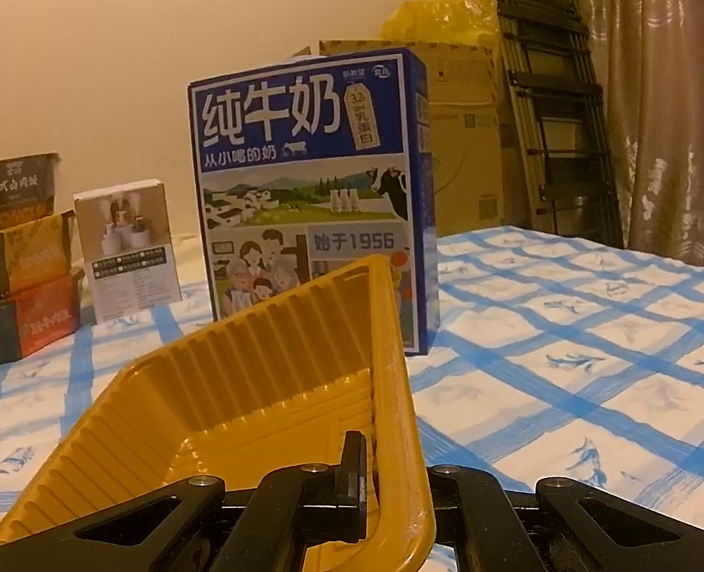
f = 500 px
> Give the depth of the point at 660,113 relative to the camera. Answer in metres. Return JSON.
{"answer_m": 1.396}
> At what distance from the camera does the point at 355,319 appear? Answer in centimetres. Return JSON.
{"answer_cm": 32.7}
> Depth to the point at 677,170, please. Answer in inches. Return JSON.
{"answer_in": 55.8}
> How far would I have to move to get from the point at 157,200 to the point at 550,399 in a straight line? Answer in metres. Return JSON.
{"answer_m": 0.568}
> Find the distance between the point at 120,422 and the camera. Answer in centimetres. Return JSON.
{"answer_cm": 27.6}
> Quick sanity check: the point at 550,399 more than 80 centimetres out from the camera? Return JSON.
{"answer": false}
